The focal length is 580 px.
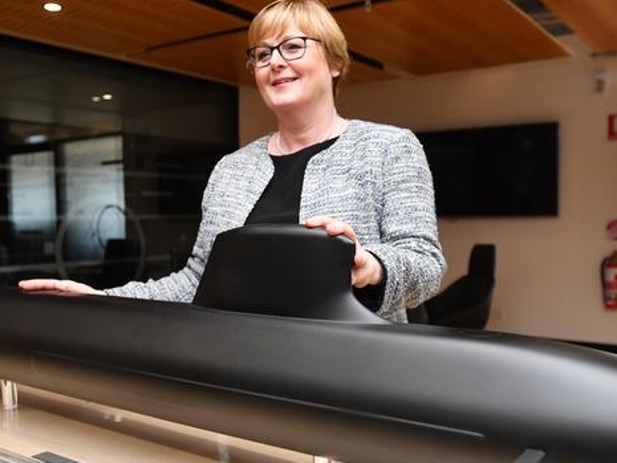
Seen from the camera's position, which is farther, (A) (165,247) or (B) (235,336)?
(A) (165,247)

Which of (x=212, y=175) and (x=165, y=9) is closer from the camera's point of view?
(x=212, y=175)

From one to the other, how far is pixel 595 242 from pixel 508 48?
1536mm

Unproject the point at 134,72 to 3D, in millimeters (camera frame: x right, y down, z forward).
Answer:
(-1364, -1257, 4715)

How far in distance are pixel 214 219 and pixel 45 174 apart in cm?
351

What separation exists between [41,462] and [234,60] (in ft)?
12.9

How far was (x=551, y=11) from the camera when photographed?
304 centimetres

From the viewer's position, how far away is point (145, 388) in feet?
2.88

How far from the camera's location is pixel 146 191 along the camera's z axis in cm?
481

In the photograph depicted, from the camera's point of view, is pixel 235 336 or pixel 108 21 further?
pixel 108 21

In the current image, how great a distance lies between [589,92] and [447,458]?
4122 millimetres

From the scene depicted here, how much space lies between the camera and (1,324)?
1.12 metres

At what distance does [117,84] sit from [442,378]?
4486 mm

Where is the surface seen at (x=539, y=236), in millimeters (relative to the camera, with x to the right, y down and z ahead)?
(1764, 41, 4330)

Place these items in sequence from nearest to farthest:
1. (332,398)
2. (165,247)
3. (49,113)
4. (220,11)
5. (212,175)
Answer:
(332,398) < (212,175) < (220,11) < (49,113) < (165,247)

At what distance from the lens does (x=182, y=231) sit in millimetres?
5098

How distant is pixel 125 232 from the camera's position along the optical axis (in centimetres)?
466

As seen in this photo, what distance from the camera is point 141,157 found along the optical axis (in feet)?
15.6

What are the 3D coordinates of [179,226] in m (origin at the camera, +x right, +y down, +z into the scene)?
(-1.09, -0.05, 5.07)

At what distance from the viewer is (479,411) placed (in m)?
0.61

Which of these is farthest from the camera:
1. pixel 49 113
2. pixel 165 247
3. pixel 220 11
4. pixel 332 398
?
pixel 165 247

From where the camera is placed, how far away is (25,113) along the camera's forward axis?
404 cm

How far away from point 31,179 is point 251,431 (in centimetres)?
376
